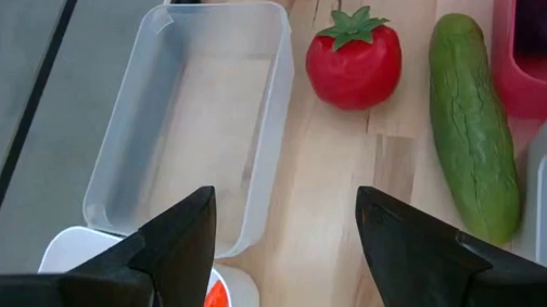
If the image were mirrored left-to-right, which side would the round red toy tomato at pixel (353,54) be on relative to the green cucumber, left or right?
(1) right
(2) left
(1) right
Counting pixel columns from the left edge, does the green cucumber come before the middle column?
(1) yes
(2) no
(2) no
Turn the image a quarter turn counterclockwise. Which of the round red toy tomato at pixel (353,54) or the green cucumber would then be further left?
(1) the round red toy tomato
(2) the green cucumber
(1) the round red toy tomato
